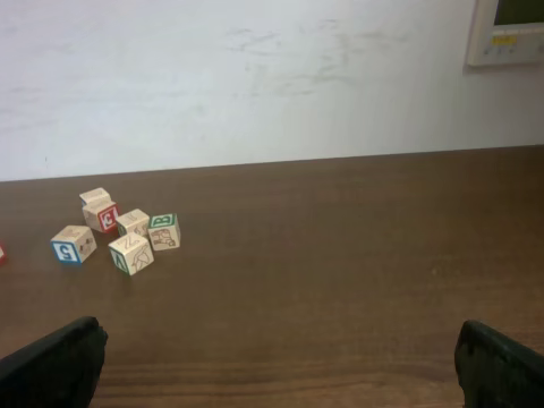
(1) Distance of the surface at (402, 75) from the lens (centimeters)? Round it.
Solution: 57
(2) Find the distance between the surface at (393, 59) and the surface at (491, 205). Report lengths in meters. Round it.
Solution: 0.26
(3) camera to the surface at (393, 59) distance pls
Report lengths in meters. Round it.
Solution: 0.56
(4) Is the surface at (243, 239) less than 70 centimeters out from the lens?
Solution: Yep.
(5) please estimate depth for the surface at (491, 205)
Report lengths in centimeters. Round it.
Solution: 47
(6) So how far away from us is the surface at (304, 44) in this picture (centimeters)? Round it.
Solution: 54
